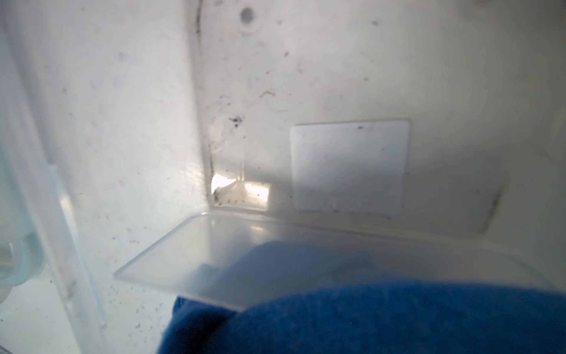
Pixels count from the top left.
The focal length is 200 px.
Q: closer to camera: pixel (86, 269) or pixel (338, 224)?
A: Pixel (338, 224) sits closer.
Q: Verify: pixel (319, 78) has smaller depth from the camera than pixel (149, 187). Yes or no?
A: yes
Q: What's the camera's distance to pixel (61, 156)?
A: Around 4.3 inches.
Q: More than 4 inches between the camera and pixel (443, 108)? Yes or no?
A: no
Q: How far is pixel (149, 187) from pixel (61, 156)?
A: Estimated: 2.2 inches.
